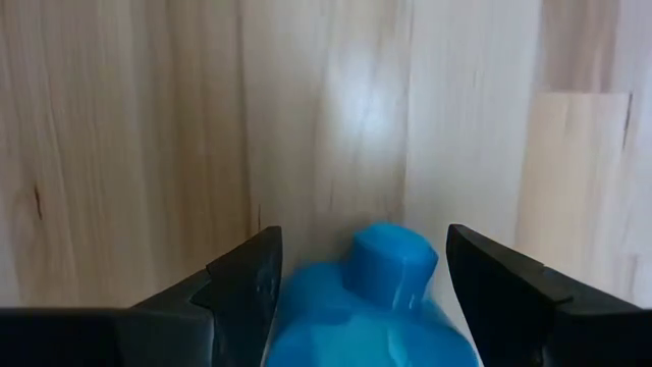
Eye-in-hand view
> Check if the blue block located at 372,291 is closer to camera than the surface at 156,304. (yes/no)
No.
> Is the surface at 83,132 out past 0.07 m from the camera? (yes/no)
Yes.
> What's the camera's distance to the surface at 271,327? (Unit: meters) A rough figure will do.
That's 0.09 m.
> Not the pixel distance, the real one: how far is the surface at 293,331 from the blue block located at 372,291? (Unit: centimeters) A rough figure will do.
3 cm or so.
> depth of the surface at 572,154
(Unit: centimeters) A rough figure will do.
12 cm or so.
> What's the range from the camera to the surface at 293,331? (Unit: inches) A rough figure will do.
The camera is 3 in from the surface at 293,331.
